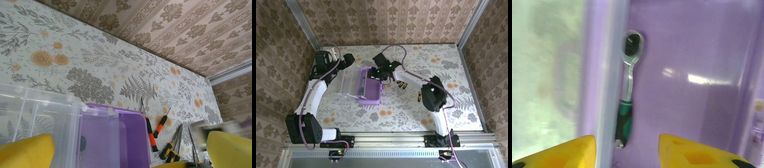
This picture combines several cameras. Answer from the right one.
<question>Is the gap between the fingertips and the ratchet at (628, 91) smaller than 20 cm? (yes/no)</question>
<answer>Yes.</answer>
